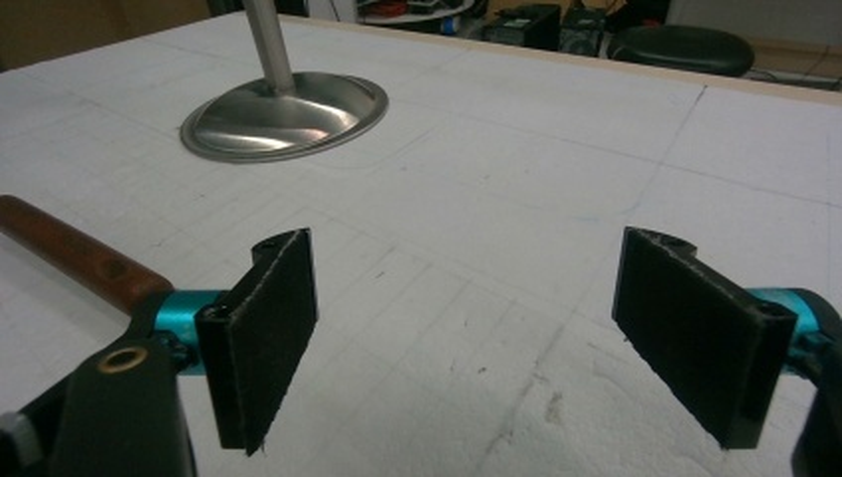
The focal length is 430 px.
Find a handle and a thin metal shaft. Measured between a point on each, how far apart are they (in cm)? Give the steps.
Handle: pixel (116, 277), depth ≈ 16.3 cm
Thin metal shaft: pixel (273, 50), depth ≈ 28.4 cm
Difference across the image ≈ 14.0 cm
Depth difference = 28.4 - 16.3 = 12.1 cm
Total distance = √(difference across the image² + depth difference²) = √(14.0² + 12.1²) = 18.5 cm
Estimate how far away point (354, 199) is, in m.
0.225
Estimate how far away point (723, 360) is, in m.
0.066
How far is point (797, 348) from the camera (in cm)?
6.5
